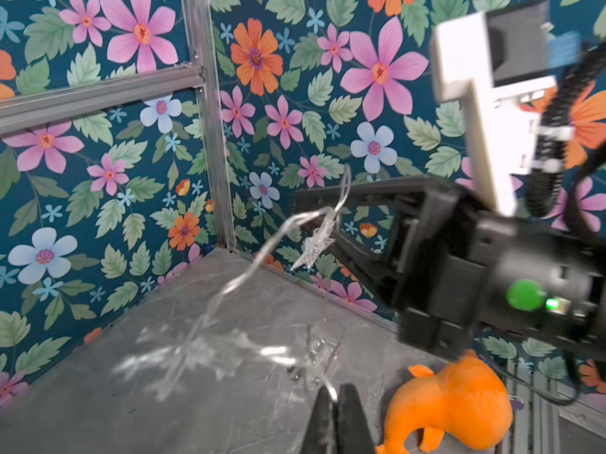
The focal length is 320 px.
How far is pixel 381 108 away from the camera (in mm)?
510

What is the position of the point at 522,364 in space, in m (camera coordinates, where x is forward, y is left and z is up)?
(0.585, -0.437, -0.257)

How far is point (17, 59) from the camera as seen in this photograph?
45.3 cm

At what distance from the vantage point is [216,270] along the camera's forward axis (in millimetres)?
810

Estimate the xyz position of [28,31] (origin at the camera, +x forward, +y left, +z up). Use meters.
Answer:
(0.450, 0.344, 0.236)

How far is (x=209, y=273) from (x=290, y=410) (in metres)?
0.371

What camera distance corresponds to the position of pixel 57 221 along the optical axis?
1.875 ft

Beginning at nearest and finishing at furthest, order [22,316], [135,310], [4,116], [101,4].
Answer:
1. [4,116]
2. [101,4]
3. [22,316]
4. [135,310]

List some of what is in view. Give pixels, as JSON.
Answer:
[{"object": "string light", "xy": [260, 259]}]

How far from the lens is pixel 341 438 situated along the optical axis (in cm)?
7.2

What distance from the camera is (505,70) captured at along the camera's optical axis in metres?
0.133

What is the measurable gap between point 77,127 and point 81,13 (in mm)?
151

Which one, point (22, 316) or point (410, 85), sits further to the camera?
point (22, 316)

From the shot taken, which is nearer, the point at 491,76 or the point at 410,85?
the point at 491,76

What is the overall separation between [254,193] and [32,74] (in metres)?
0.418

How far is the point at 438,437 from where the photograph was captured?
19.44 inches

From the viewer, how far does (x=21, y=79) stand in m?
0.464

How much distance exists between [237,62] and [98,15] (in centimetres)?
21.3
